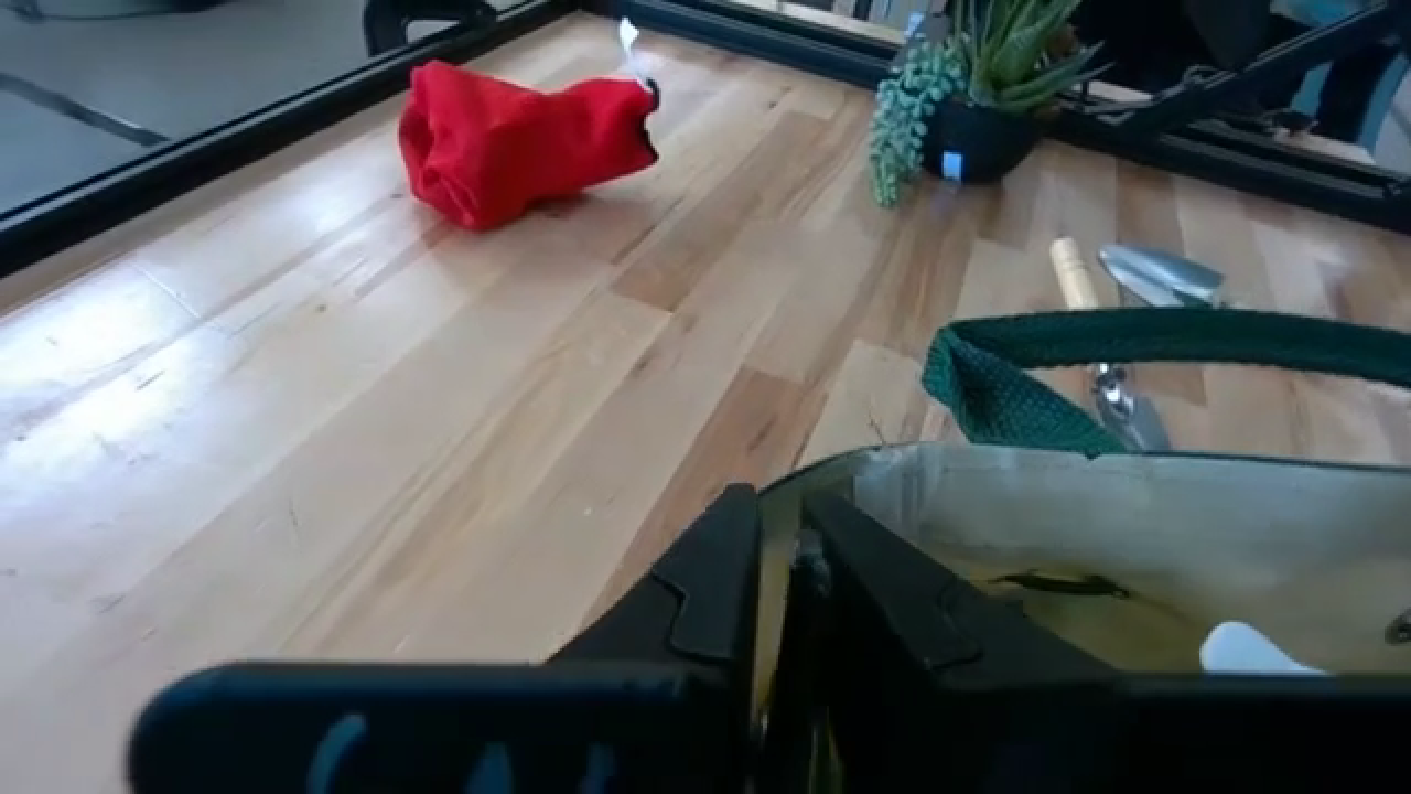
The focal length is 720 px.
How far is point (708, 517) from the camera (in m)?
0.092
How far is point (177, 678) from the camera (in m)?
0.220
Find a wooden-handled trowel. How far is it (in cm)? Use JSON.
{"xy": [1129, 415], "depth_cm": 35.2}
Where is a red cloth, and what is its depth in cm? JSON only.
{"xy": [508, 144], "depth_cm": 39.0}
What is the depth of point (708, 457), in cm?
30.8
